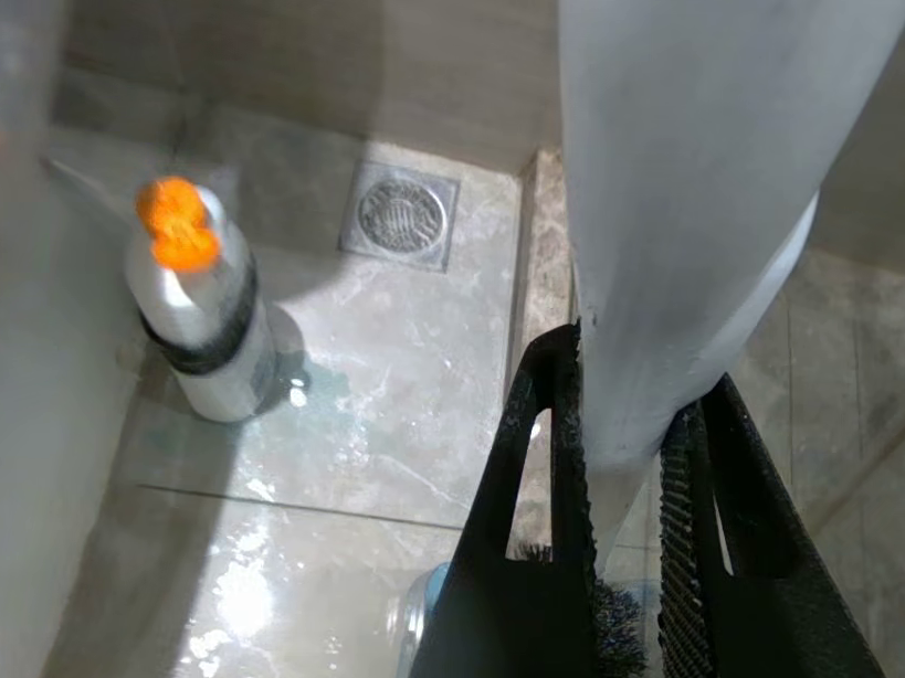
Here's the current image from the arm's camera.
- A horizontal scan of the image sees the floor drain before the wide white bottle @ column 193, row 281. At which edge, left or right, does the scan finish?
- left
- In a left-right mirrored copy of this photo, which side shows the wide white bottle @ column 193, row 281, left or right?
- right
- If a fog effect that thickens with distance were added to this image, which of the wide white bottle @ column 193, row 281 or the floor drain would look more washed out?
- the floor drain
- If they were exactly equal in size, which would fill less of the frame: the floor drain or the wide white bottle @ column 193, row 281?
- the floor drain
